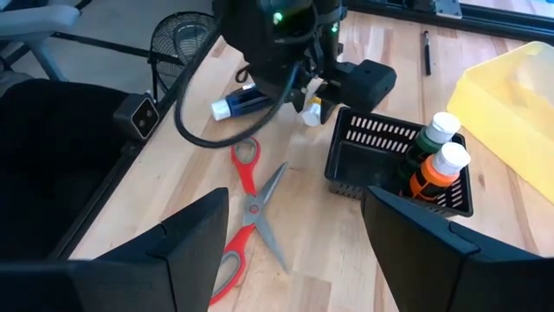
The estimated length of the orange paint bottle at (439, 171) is 3 inches.
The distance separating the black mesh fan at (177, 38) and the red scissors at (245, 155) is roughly 39 inches.
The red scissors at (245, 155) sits 15 inches from the camera.
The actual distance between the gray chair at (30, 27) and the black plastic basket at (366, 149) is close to 30 inches.
